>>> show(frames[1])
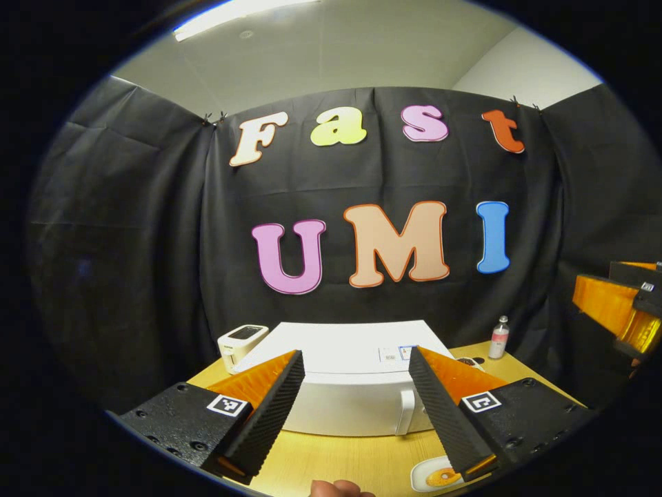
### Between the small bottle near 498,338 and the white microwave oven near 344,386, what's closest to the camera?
the white microwave oven

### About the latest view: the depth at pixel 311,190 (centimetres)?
The camera is 76 centimetres from pixel 311,190.

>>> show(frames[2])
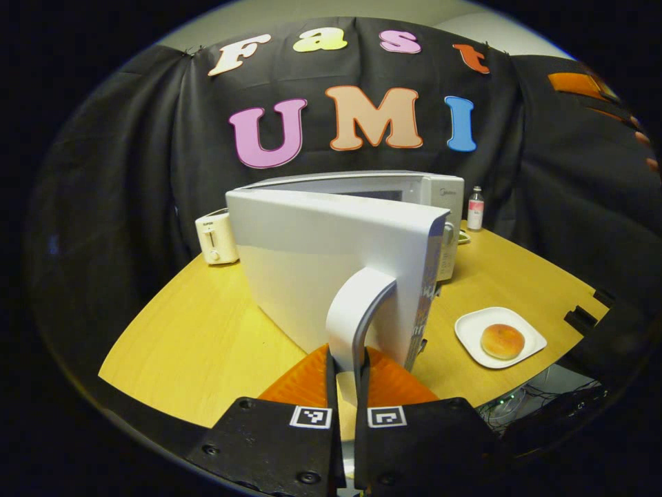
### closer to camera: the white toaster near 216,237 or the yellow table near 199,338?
The yellow table is closer to the camera.

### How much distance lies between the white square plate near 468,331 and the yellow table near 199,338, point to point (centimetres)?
The distance is about 45 centimetres.

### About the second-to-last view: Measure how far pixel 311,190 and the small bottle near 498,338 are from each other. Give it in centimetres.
That's roughly 85 centimetres.

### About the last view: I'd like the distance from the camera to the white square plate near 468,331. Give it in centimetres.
About 27 centimetres from the camera.

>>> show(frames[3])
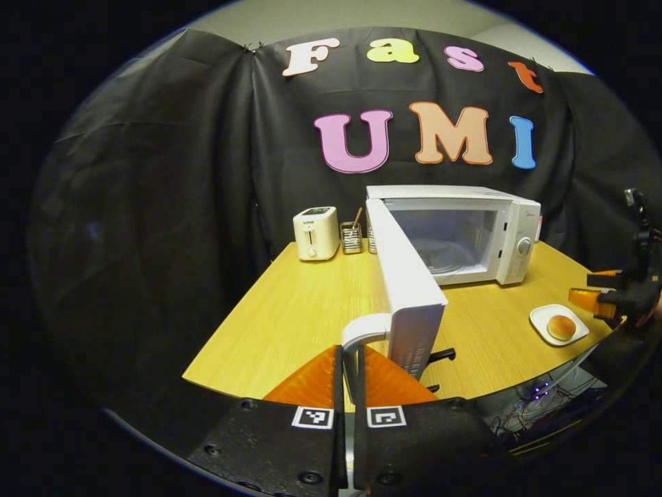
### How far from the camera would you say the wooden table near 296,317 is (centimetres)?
That's 44 centimetres.

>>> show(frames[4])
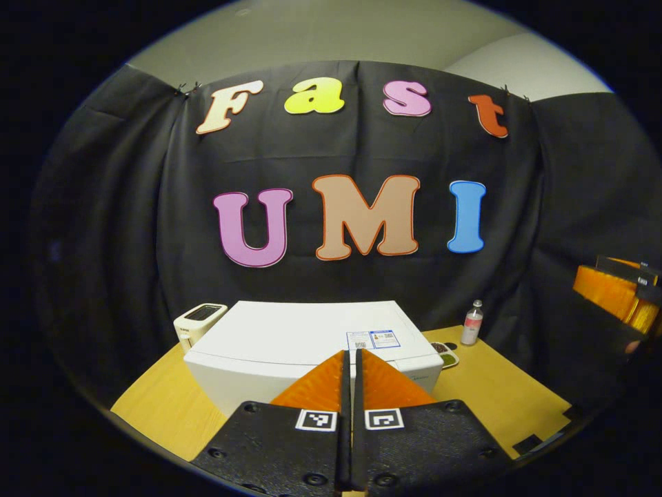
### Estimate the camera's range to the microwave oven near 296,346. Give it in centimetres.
31 centimetres from the camera.

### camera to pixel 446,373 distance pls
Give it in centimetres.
It's roughly 43 centimetres from the lens.

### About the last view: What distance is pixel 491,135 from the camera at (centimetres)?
59 centimetres or so.

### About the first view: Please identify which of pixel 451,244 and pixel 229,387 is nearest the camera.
Pixel 229,387 is closest.

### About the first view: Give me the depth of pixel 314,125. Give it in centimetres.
Its depth is about 77 centimetres.

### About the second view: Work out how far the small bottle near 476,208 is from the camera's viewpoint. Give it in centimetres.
About 63 centimetres.

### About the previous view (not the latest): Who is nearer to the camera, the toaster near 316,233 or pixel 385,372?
Should be pixel 385,372.

